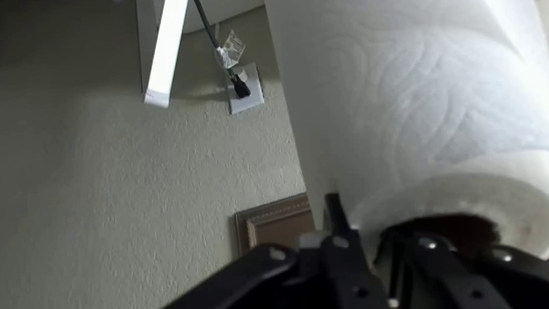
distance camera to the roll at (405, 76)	5.2 inches
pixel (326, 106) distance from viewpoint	5.8 inches
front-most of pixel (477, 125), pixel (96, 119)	Pixel (477, 125)
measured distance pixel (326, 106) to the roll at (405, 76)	1.1 inches
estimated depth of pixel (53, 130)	40.9 inches
